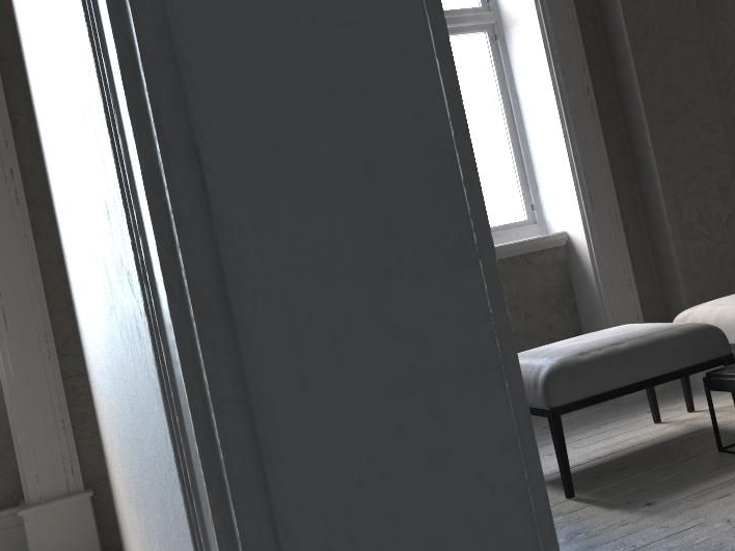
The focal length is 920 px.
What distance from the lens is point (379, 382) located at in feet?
1.94

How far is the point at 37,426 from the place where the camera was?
12.0ft

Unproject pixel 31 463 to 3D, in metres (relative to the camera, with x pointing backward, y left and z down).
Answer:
(-3.65, 1.27, 0.71)

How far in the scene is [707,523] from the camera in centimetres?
261

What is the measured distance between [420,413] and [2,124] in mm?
3470

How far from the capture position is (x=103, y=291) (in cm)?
168

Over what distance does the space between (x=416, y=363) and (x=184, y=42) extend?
0.82ft

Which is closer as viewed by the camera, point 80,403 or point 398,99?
point 398,99

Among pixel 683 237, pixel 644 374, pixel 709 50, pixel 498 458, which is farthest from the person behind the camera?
pixel 709 50

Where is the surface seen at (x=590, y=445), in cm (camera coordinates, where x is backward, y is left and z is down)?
(-384, -94, 72)

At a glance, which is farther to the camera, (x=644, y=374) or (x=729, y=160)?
(x=729, y=160)

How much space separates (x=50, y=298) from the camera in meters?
3.73

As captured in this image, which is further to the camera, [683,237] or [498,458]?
[683,237]

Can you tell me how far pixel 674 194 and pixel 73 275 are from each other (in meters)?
2.88

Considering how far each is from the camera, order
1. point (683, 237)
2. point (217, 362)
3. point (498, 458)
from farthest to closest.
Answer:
point (683, 237) > point (498, 458) > point (217, 362)

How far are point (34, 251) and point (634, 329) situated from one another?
2.35 m

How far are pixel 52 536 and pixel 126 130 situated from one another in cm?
330

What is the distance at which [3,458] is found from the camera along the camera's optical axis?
3.84 metres

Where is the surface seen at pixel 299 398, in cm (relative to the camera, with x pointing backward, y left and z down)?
(-57, 4, 8)

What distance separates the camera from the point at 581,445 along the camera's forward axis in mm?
3869

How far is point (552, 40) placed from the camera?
14.8ft

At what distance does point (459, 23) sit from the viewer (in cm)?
477

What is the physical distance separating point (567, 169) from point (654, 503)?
81.5 inches
